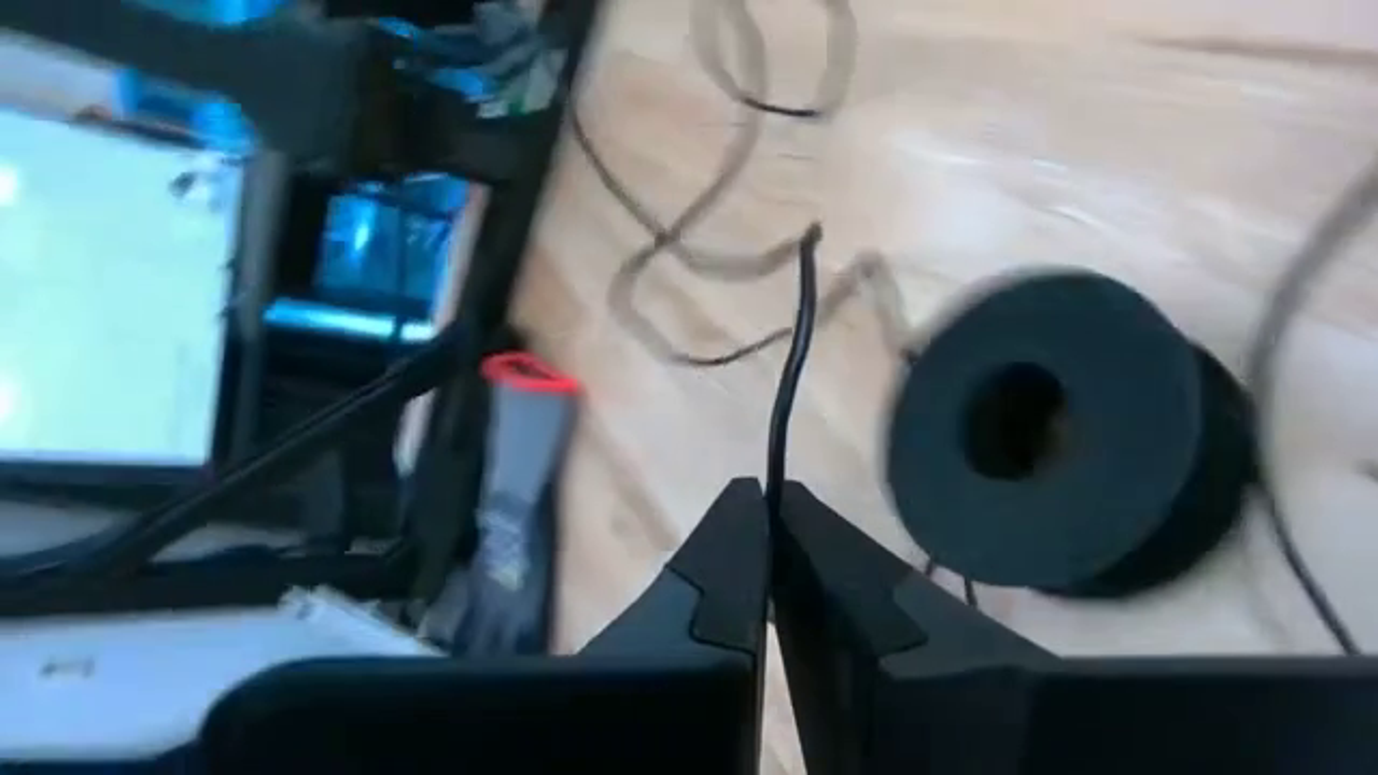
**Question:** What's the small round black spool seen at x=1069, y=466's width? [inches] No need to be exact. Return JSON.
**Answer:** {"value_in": 3}

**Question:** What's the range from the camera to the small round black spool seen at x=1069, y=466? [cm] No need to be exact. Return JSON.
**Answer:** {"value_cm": 14}

